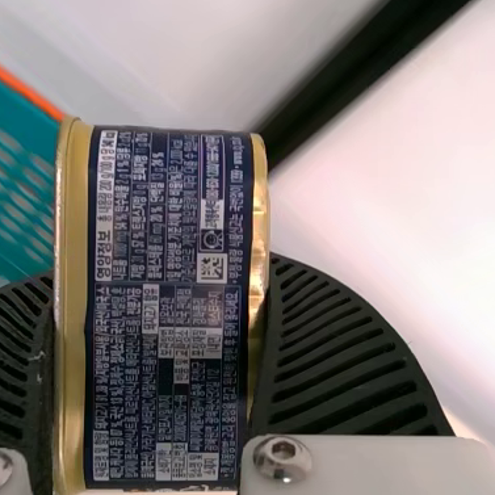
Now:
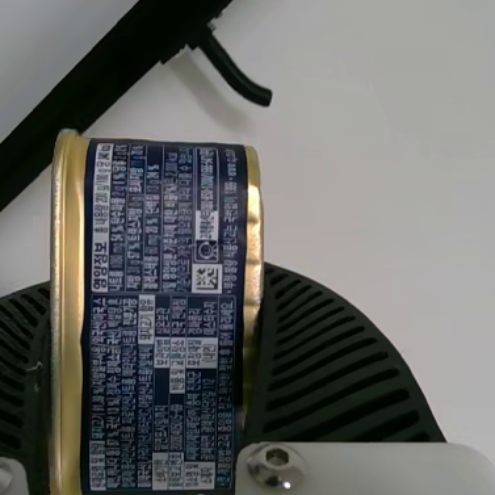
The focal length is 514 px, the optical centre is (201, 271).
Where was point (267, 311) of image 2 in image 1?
on the gripper
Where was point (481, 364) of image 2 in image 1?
out of view
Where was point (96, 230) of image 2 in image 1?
moved
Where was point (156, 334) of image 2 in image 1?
moved
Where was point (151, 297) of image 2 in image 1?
moved
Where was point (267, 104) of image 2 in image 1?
out of view
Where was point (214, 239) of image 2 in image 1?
moved
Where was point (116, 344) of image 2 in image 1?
moved
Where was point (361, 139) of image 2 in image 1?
out of view
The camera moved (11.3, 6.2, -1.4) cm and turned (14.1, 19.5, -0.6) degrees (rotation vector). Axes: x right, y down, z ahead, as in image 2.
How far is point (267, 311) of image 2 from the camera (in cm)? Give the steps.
In image 1: it moves with the camera, so can't triangulate
Estimated depth ≈ 11.2 cm
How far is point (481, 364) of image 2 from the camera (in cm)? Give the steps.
In image 1: out of view, so can't triangulate
Estimated depth ≈ 53.6 cm
